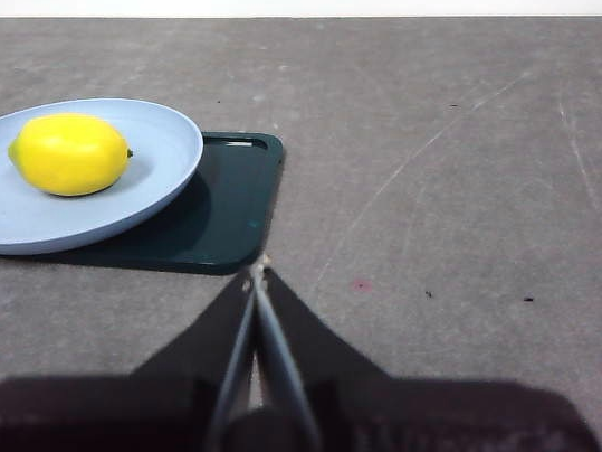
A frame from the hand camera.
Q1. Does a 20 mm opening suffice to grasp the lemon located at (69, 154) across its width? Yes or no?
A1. no

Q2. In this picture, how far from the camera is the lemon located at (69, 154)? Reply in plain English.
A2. The distance from the camera to the lemon located at (69, 154) is 0.331 m.

